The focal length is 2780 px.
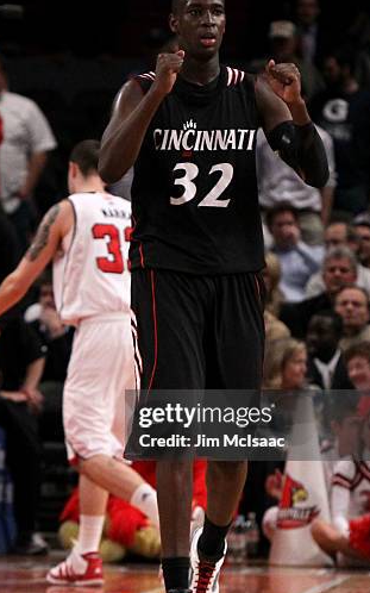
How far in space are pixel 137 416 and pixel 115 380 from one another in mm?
4952

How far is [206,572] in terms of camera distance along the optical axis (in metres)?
10.5

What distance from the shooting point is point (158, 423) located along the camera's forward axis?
9.80 meters

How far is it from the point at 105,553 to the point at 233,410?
7.28 metres

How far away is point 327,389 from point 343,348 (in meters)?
0.87

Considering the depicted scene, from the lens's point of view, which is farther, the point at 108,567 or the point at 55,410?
the point at 55,410

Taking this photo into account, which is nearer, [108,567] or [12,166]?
[108,567]

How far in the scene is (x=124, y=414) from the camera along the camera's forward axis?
49.9 feet

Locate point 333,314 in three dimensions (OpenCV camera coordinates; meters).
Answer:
(1.04, 0.13, 19.38)

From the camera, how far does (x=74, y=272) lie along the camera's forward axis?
14.8 metres

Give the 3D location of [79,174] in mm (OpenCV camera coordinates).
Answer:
(-572, -659, 15044)

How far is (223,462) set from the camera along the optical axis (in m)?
10.2

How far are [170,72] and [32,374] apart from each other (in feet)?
33.0

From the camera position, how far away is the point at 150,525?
1721 centimetres

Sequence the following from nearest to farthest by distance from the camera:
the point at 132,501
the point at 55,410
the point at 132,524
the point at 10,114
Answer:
the point at 132,501 < the point at 132,524 < the point at 55,410 < the point at 10,114

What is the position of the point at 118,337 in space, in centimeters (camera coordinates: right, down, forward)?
(-35, 22, 1480)

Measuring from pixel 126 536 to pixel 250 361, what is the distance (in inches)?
289

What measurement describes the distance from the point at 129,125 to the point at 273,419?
15.8ft

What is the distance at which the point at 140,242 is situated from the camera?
10.1 m

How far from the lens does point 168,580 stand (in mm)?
9674

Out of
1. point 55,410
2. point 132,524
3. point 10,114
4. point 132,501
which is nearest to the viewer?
point 132,501

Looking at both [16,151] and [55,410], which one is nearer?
[55,410]

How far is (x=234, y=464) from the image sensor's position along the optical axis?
33.5 feet
